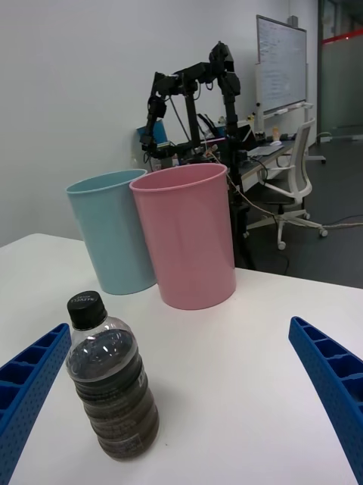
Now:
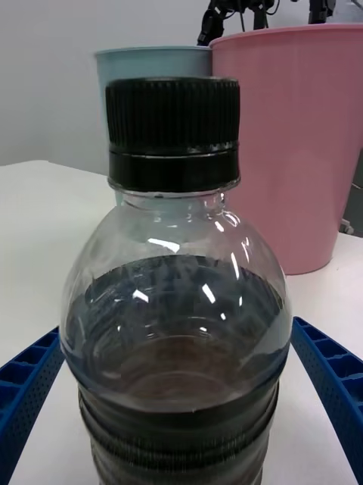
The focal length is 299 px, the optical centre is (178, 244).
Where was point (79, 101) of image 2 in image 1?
[63, 167]
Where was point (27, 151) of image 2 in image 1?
[25, 219]
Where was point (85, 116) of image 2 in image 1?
[70, 178]
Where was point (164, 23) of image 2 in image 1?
[126, 86]
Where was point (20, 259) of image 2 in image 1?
[39, 325]
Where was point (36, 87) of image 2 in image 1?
[25, 165]
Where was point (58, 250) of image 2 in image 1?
[63, 314]
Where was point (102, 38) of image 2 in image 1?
[75, 112]
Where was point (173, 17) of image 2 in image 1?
[133, 80]
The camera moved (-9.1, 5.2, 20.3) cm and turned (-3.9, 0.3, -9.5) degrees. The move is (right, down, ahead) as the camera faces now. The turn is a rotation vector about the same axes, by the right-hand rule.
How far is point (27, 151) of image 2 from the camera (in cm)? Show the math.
Match in image 1: (25, 219)
Lens distortion: small
Without the rotation = (25, 219) rotated by (3.9, -0.3, 9.5) degrees = (29, 173)
Parallax in y = 173 - 151 = 22 px
Pixels from centre = 173 - 244 = -71 px
Depth = (focal length × move down - pixels from centre × move ahead) / parallax = (299 × 5.2 - (-71) × 20.3) / 22 = (1554.8 - (-1441.3)) / 22 = 2996.1 / 22 = 136.2 cm
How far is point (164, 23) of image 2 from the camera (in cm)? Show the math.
Match in image 1: (126, 86)
Lens distortion: too large to triangulate
Estimated depth ≈ 171.8 cm
